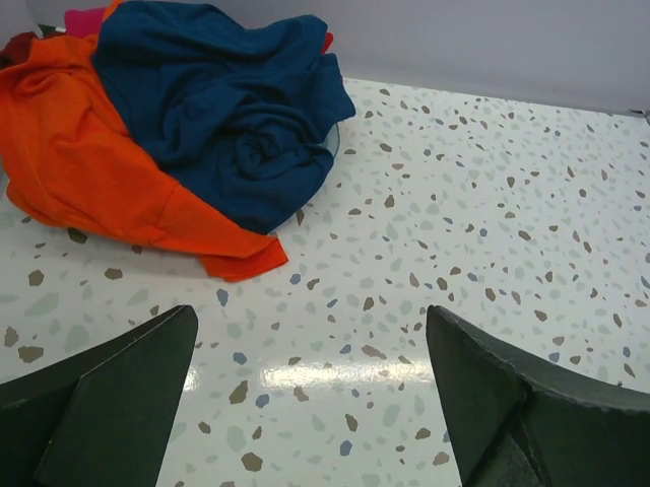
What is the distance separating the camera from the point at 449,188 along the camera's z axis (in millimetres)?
613

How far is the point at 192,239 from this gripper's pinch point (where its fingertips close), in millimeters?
294

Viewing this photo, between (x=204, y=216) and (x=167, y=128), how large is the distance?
0.351ft

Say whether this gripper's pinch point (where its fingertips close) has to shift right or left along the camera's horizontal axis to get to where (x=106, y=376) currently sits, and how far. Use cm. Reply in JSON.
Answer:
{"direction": "left", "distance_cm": 4.2}

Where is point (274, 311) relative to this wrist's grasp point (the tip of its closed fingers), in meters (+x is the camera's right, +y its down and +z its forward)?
(-0.058, 0.052, 0.314)

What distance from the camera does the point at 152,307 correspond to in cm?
43.4

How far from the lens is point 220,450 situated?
0.386 meters

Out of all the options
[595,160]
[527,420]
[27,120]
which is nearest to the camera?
[527,420]

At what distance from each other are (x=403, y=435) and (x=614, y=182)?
0.610 metres

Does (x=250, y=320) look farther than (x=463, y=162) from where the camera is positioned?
No

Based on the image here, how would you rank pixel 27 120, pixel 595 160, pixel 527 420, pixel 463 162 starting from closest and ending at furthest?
pixel 527 420
pixel 27 120
pixel 463 162
pixel 595 160

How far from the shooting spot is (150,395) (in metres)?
0.109

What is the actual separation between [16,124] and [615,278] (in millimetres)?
796

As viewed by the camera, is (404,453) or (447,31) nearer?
(404,453)

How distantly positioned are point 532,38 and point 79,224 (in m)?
0.741

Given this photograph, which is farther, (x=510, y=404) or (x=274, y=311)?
(x=274, y=311)

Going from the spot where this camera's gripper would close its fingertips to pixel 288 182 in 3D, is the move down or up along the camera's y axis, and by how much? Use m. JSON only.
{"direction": "up", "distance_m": 0.098}

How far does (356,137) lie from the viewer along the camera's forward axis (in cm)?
61.9

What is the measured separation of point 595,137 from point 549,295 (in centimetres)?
39.9

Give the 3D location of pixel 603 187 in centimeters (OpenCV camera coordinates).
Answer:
(48.4, -10.6, 69.6)

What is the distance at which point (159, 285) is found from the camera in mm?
447

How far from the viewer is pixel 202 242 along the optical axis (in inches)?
16.13

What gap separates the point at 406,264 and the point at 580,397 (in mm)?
471

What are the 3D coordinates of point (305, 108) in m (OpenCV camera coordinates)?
(-0.034, -0.180, 0.514)

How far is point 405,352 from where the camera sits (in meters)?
0.475

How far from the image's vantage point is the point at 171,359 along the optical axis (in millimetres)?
123

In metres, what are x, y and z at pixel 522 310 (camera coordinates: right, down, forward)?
(0.262, 0.088, 0.539)
